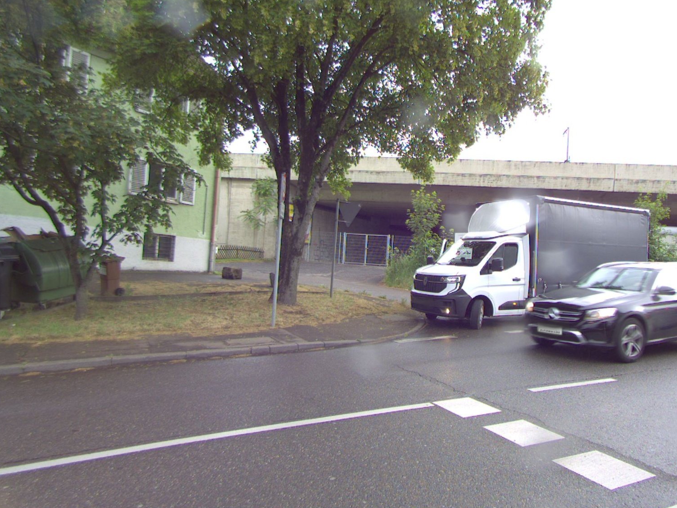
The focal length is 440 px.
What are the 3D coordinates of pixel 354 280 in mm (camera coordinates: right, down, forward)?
(775, 1206, 21102)

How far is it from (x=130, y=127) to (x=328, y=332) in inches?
189

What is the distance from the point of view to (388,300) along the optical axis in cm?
1333

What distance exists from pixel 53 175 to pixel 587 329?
38.0 feet

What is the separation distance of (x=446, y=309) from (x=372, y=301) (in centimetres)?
299

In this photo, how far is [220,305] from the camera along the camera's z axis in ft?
35.7

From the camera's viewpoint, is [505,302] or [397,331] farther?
[505,302]

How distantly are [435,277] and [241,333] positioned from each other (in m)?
4.63

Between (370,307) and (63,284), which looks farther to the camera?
(370,307)

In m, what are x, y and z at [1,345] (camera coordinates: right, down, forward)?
(-5.14, 1.35, 7.30)

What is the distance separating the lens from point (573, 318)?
24.8 feet

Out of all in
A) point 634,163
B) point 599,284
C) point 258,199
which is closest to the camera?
point 599,284

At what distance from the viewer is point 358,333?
29.4 ft

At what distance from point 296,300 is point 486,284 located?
4.71 metres

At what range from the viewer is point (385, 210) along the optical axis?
135 ft

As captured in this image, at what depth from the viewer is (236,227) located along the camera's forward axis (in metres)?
33.3

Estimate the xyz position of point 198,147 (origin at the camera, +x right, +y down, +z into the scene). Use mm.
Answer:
(-4558, -3343, 15058)

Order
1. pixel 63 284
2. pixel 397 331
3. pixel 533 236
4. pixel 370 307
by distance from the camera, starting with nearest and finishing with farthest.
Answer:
pixel 397 331 < pixel 63 284 < pixel 533 236 < pixel 370 307

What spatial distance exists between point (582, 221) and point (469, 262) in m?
3.91

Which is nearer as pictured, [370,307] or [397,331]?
[397,331]

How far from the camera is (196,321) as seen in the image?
9553 mm

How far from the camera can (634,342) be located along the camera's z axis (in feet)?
22.9

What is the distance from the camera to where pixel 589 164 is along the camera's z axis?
2755 cm
